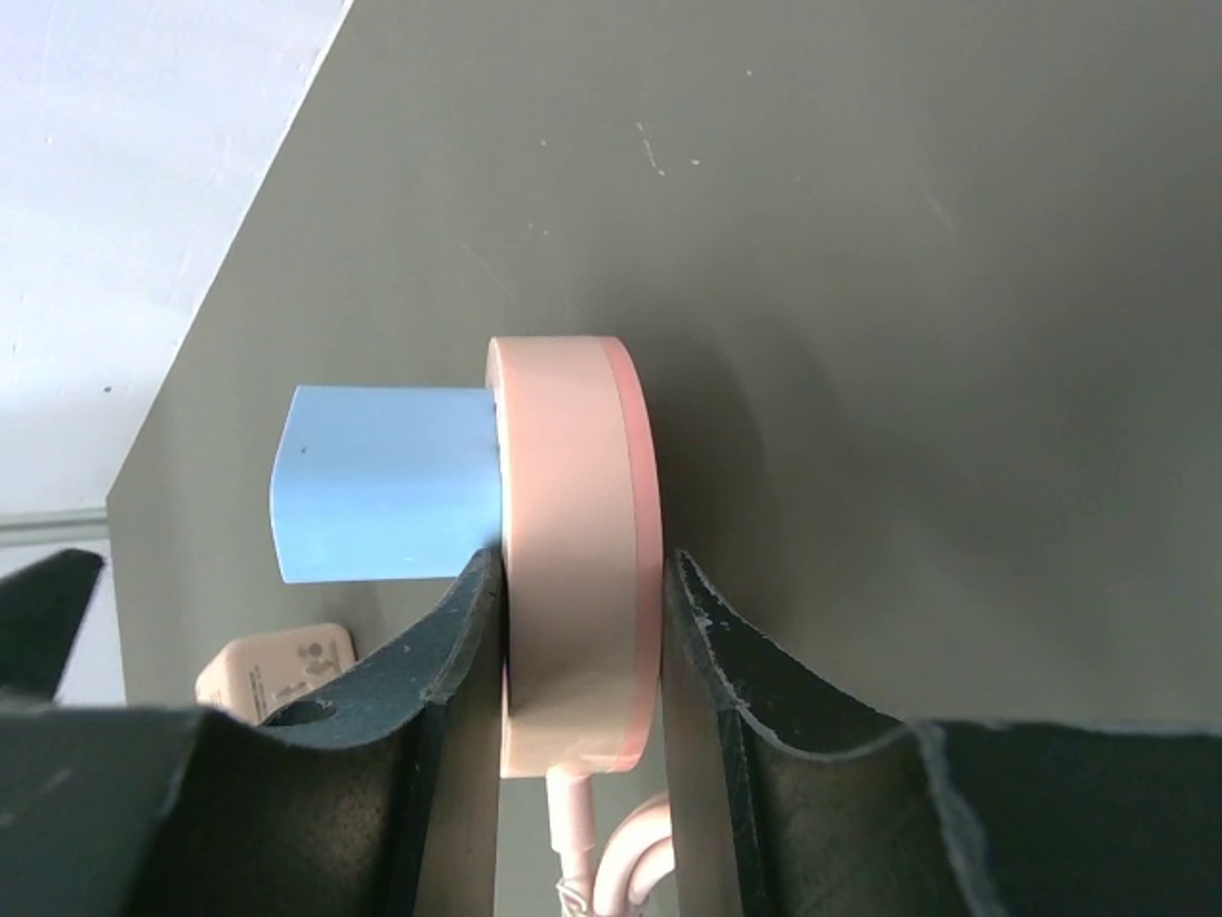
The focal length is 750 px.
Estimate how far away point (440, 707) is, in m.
0.075
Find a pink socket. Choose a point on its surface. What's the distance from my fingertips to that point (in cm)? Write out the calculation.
Where the fingertips would meet: pixel (592, 566), depth ≈ 14.9 cm
Pink socket: pixel (579, 472), depth ≈ 13.7 cm
Forward = object depth − fingertip depth = 13.7 − 14.9 = -1.2 cm
Right of the fingertips ≈ -0.2 cm
Down from the fingertips ≈ -1.9 cm
Straight-line distance = √(forward² + right² + down²) = √((-1.2)² + (-0.2)² + (-1.9)²) = 2.3 cm
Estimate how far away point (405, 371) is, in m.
0.313
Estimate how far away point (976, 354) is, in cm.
14.6
